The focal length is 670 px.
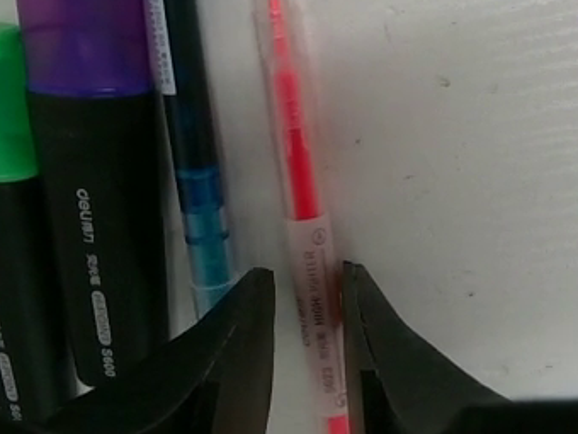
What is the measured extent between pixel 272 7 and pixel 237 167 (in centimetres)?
3.5

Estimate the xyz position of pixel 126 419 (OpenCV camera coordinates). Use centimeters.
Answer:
(-1.7, 2.1, 7.2)

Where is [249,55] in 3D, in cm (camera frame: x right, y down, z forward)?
(-0.8, -3.3, 13.8)

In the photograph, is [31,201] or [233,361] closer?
[233,361]

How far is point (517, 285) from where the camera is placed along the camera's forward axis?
141 mm

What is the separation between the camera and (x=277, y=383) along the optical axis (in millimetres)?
164

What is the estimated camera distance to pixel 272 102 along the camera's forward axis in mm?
139

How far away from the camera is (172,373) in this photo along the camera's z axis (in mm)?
90

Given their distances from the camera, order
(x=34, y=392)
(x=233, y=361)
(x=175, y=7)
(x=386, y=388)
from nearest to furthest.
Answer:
(x=386, y=388), (x=233, y=361), (x=175, y=7), (x=34, y=392)

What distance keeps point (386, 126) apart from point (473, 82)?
1.9 cm

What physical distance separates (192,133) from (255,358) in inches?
1.87

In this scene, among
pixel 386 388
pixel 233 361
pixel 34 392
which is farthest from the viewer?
pixel 34 392

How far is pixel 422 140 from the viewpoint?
13.5 cm

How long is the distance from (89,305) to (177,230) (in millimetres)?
26

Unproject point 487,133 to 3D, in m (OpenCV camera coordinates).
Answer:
(0.039, -0.017, 0.131)

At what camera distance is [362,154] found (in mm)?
139

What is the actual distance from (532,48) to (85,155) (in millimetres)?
91

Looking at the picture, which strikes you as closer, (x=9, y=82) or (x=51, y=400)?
(x=9, y=82)

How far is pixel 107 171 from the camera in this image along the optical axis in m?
0.14

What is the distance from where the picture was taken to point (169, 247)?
0.16 metres

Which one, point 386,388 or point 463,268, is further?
point 463,268

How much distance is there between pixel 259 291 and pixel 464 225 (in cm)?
4.5

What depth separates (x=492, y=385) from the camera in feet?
0.49
